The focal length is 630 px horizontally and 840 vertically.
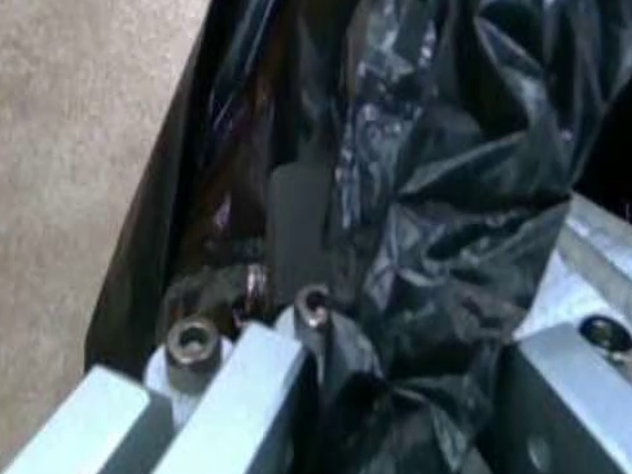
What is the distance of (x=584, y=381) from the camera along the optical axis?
90 millimetres

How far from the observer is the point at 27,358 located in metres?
0.389

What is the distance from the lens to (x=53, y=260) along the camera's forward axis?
0.416m

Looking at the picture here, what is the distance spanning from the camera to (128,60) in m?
0.500

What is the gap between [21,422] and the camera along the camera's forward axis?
1.230 feet

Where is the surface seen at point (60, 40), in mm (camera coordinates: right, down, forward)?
(-199, -114, 476)

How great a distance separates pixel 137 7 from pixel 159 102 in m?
0.075

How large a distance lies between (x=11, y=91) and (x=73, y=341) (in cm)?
14.7

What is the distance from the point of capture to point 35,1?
18.78 inches

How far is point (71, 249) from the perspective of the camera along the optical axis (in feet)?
1.393

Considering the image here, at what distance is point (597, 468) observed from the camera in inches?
3.26

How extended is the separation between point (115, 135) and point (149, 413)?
413 mm

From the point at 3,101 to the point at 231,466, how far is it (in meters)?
0.426

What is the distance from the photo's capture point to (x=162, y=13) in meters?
0.535

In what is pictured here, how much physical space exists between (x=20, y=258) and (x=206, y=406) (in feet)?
1.203

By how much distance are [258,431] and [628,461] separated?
4.5cm

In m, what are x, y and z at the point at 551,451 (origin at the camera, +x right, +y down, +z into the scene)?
(0.032, 0.022, 0.091)

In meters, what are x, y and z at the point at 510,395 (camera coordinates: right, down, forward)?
(0.029, 0.018, 0.098)
